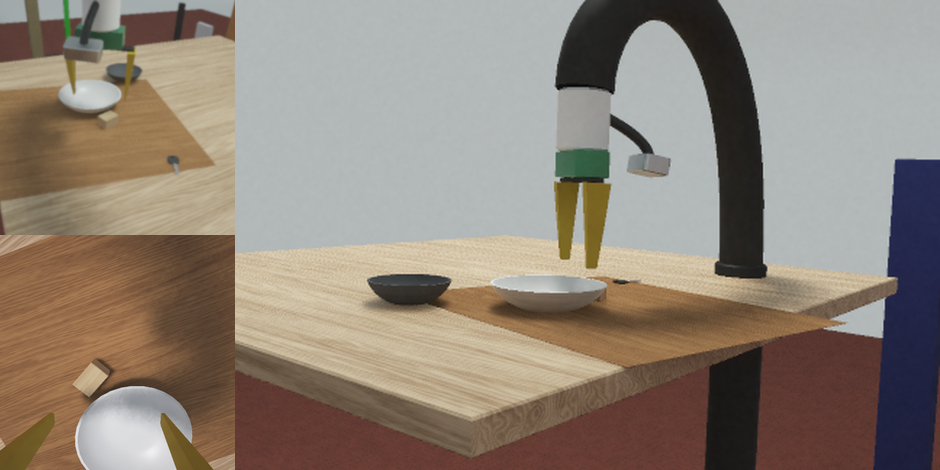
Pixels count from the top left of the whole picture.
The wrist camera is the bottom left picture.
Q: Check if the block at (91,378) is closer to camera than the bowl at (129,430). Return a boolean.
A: True
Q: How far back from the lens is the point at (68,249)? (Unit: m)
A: Depth: 0.150 meters.
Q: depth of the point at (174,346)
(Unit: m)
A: About 0.164 meters from the camera.
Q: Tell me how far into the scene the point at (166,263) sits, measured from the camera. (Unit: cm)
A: 14.8 centimeters from the camera.
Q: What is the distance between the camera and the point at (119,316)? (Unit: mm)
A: The point at (119,316) sits about 160 millimeters away.
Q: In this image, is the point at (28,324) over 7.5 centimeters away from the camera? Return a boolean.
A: True
